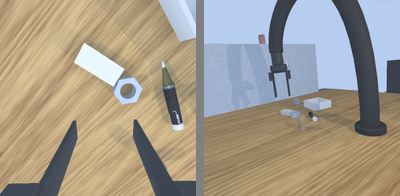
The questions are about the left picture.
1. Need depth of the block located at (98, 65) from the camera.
18.5cm
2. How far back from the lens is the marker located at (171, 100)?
19.7cm
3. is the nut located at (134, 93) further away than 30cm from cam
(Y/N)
N
